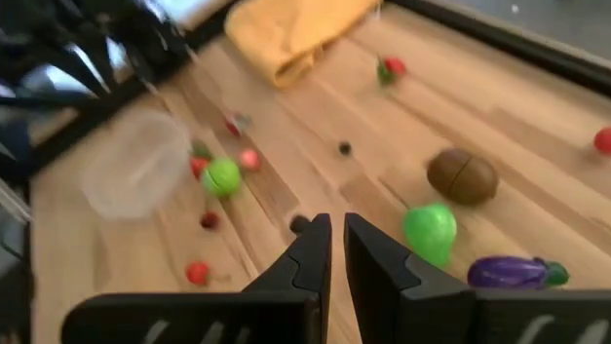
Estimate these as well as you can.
Estimate how far from the lens point column 76, row 218 is. Roughly is fine. Reply in plain English. From the lens, point column 76, row 218 is about 52 centimeters away.
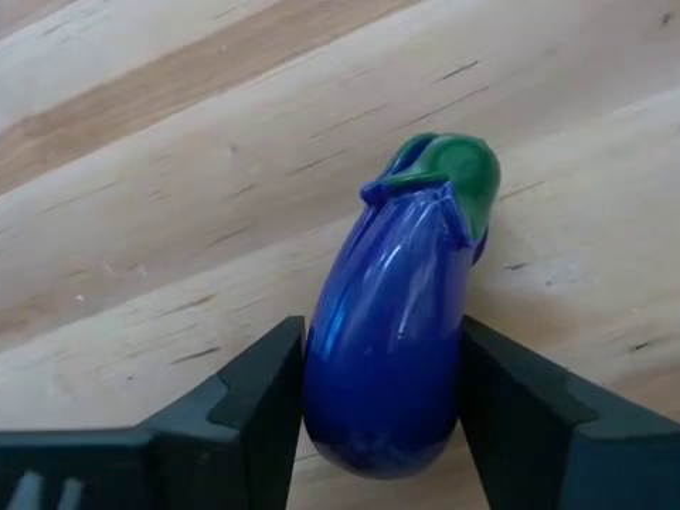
Estimate how far from the lens point column 420, row 146 is. Roughly is fine. Reply in plain English. From the lens, point column 420, row 146 is about 10 centimeters away.
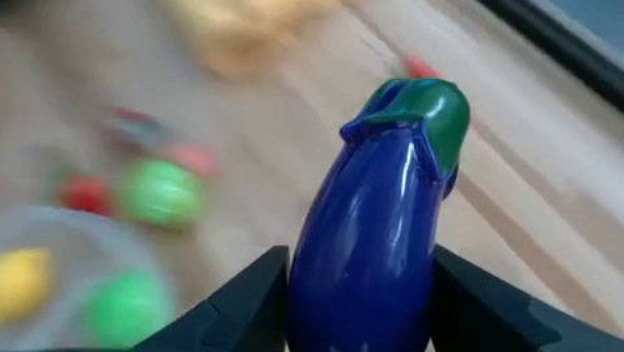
Estimate how far from the lens point column 393, row 166 is. Roughly is fine. Reply in plain English. From the lens, point column 393, row 166 is about 9 centimeters away.
